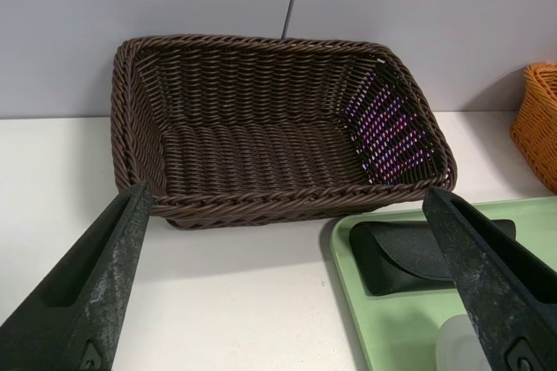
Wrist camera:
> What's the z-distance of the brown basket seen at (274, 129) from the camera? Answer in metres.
Approx. 0.444 m.
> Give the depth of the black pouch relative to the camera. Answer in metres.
Approx. 0.347 m.
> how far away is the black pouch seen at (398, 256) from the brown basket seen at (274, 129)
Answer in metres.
Approx. 0.205 m.
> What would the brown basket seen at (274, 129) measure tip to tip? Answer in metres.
Approx. 0.301 m.
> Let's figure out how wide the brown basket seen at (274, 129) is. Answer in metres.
Approx. 0.188 m.
